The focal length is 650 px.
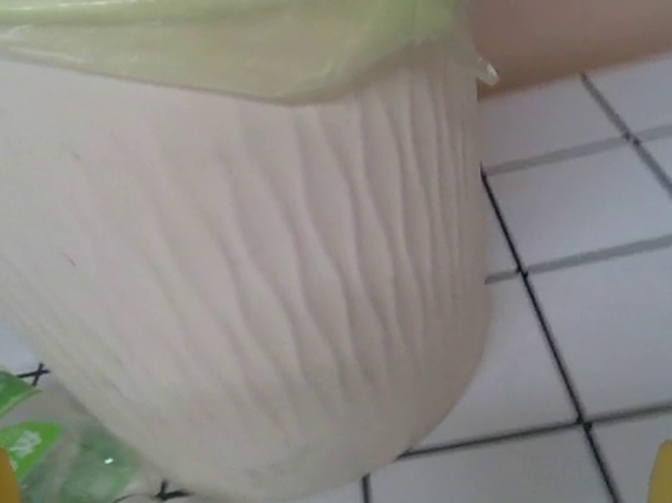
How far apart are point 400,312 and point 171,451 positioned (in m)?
0.119

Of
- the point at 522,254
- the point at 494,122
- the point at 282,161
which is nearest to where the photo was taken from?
the point at 282,161

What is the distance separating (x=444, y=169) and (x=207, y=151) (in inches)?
3.46

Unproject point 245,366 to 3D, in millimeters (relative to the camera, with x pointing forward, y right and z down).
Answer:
(224, -32, 40)

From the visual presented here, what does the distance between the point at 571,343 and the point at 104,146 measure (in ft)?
0.819

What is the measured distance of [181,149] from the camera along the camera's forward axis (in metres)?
0.163

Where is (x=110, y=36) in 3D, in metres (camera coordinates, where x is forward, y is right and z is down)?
(0.137, -0.049, -0.046)

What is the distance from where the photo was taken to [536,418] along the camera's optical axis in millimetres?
297

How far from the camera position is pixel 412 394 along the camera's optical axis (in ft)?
0.899

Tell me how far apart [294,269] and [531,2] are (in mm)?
382

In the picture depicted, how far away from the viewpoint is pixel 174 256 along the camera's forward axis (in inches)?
7.33

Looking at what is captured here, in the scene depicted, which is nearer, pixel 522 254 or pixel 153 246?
pixel 153 246

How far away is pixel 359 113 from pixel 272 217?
39mm

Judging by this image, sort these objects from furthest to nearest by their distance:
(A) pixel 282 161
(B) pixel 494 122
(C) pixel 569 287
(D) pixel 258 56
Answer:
(B) pixel 494 122 → (C) pixel 569 287 → (A) pixel 282 161 → (D) pixel 258 56

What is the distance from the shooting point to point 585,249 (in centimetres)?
36.6

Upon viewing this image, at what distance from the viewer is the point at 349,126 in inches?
6.96

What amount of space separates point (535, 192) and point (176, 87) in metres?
0.309

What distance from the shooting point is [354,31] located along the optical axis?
152 mm

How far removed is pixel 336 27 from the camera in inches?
5.85

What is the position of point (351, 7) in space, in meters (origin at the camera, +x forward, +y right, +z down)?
(0.146, 0.004, -0.056)

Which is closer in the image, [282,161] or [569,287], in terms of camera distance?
[282,161]

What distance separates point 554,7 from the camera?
49.1 centimetres

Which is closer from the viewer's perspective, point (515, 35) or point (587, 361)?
point (587, 361)
